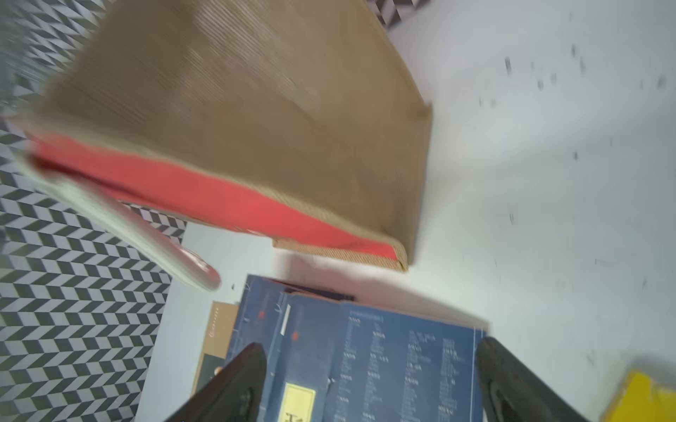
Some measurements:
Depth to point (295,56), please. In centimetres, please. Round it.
16 cm.
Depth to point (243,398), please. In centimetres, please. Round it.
8 cm.
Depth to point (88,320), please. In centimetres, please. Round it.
54 cm.
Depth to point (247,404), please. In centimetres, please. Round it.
8 cm.
